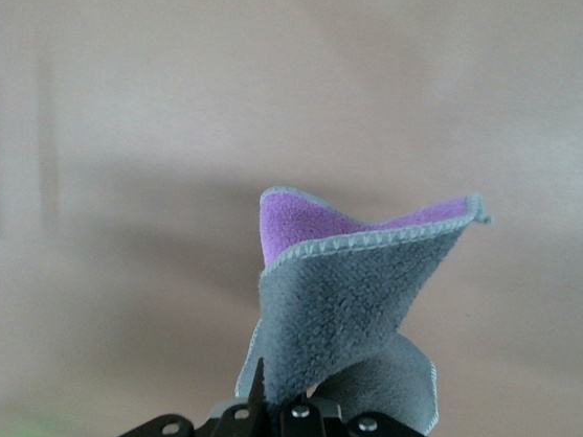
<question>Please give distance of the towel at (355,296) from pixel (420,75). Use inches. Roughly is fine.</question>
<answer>14 inches</answer>
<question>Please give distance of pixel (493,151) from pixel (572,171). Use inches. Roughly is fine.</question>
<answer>3 inches</answer>
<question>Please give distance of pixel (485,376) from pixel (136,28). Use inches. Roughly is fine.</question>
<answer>24 inches</answer>
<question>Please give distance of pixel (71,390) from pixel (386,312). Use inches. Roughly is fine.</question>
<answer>27 inches</answer>
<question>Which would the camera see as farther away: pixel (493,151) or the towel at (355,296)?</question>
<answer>pixel (493,151)</answer>
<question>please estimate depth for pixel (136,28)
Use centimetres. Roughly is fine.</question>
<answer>53 centimetres</answer>
